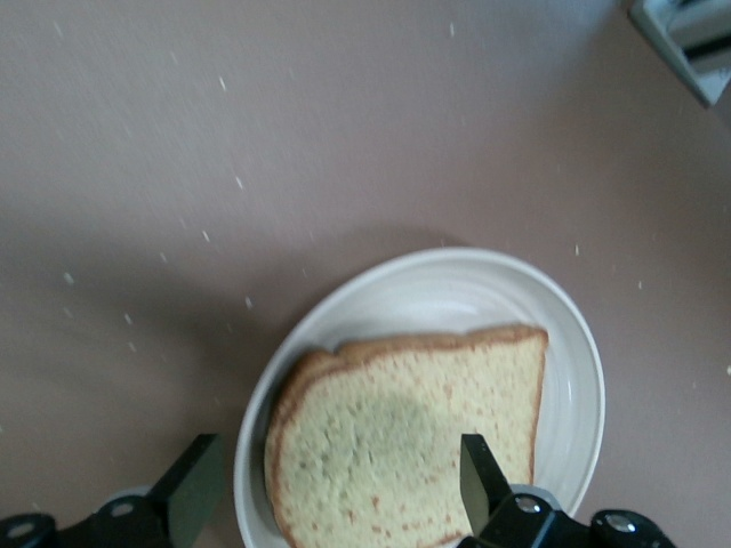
A string stretched from the spot at <49, 231> to the spot at <385, 344> would measure 0.147 m.
Measured point to point, the spot at <82, 368> and the spot at <471, 311> are 0.181 m apart.
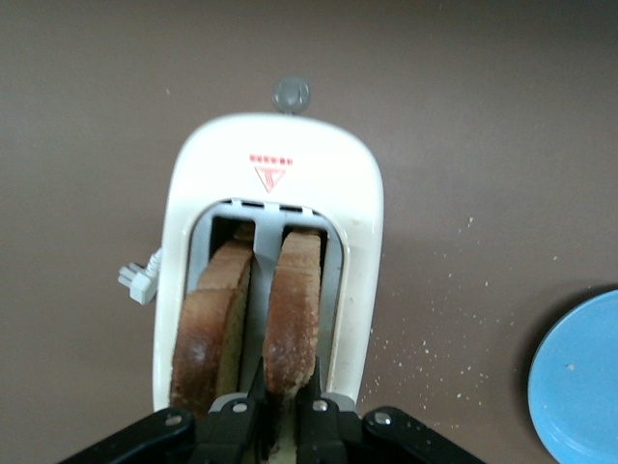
A string stretched from the spot at <255, 290> to the spot at <74, 366> would measure 0.312 m.
Measured point to point, the spot at <211, 139> and the spot at <127, 258> are 0.237 m apart.
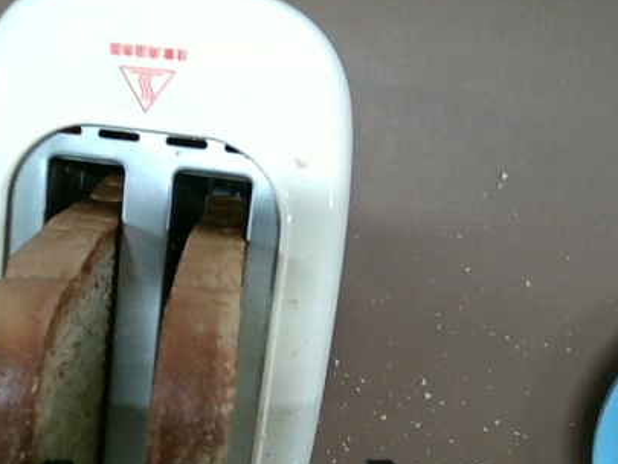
A string stretched from the spot at <519, 84> to the spot at <498, 435> would measure 0.208 m.
Measured point to point, the spot at <524, 444> and the spot at <153, 17> are 0.327 m apart.
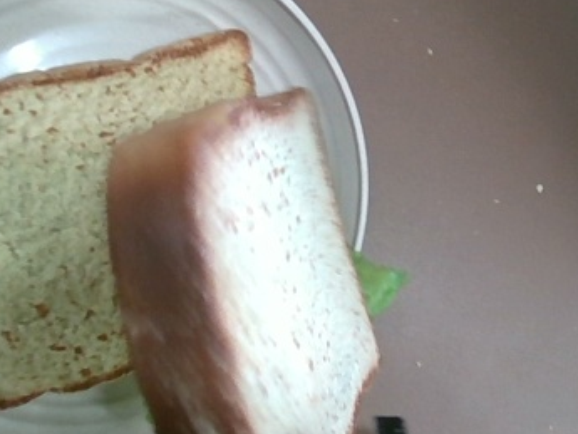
A string stretched from the spot at <227, 416> to the spot at <216, 161> would measure 0.051 m.
Measured point to point, the spot at <418, 371> and the spot at <506, 128> are 0.146 m apart.
